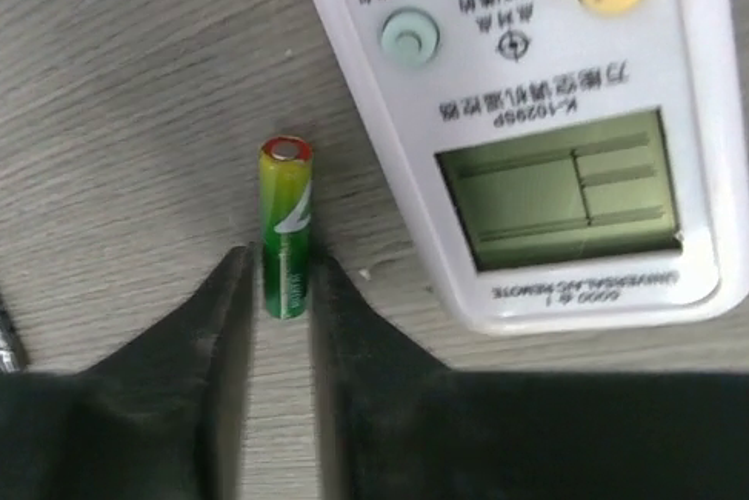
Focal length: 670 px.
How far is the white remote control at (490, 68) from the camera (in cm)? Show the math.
Real size ≈ 4.8 cm
Opposite edges: (350, 84), (732, 43)
Size in pixels = sqrt((732 - 350)^2 + (84 - 43)^2) = 384 px
Distance = focal length * real size / size in pixels = 670 * 4.8 / 384 = 8.4 cm
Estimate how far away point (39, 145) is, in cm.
15.6
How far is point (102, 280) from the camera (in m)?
0.179
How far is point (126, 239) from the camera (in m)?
0.166
